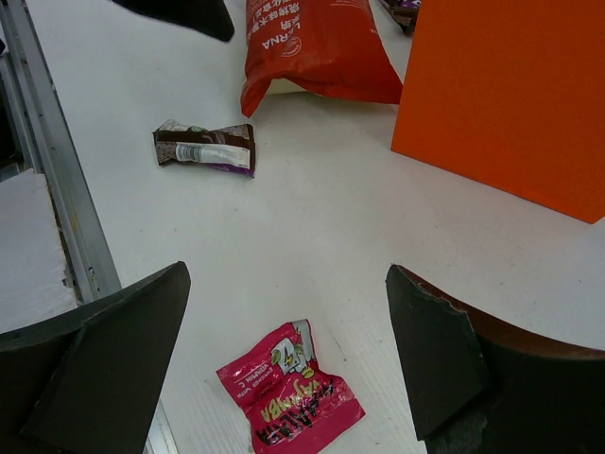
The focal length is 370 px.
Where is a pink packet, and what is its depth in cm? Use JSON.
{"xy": [299, 407], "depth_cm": 29.1}
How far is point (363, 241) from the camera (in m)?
0.362
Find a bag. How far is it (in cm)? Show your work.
Pixel: (322, 44)
Edges: (247, 58), (388, 58)
Span in pixels = 388 − 247 = 141 px
Actual span ≈ 15.2 cm
Depth = focal length × actual span ÷ span in pixels = 370 × 15.2 ÷ 141 = 39.9 cm
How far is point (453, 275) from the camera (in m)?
0.341
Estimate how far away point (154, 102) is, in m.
0.466
